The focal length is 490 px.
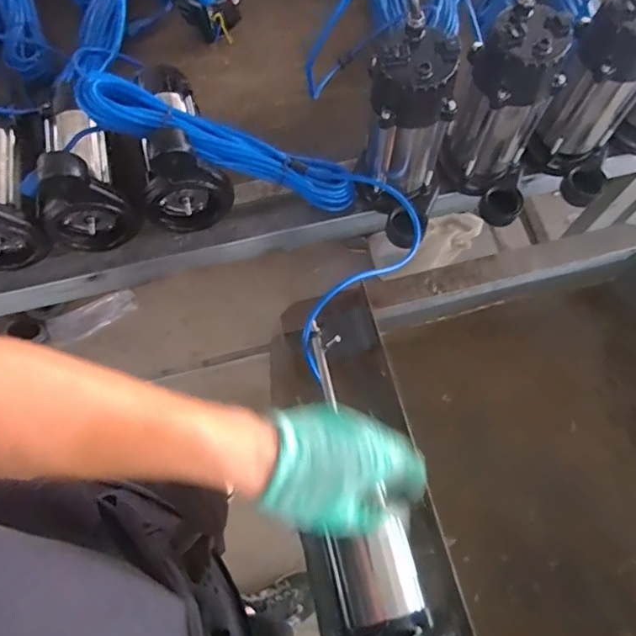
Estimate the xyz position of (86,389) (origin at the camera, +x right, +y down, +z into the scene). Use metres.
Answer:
(-0.158, 0.048, 0.333)

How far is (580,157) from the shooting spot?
2.294 feet

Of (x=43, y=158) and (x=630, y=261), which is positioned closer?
(x=43, y=158)

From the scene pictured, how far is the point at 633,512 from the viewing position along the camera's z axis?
2.181 feet

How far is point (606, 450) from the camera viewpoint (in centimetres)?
69.8

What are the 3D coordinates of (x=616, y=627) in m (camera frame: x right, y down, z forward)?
(0.387, 0.401, 0.627)

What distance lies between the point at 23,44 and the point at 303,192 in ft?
1.749

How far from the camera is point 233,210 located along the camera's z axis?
72.7 cm

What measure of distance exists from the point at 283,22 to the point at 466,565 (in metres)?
0.911

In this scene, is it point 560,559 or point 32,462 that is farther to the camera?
point 560,559

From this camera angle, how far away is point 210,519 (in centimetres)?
80.8

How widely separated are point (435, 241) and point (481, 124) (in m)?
0.750

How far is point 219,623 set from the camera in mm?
396

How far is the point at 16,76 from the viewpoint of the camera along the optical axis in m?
0.811

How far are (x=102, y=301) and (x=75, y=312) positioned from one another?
9.0 centimetres

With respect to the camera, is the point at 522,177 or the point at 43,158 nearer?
the point at 43,158

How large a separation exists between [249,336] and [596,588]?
102.9 cm

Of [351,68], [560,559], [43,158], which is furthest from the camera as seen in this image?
[351,68]

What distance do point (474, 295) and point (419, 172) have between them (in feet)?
0.627

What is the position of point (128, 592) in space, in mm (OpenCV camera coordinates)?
(-117, 169, 300)

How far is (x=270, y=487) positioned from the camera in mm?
351

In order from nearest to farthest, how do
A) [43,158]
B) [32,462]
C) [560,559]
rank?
[32,462]
[43,158]
[560,559]

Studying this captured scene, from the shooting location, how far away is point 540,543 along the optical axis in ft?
2.227
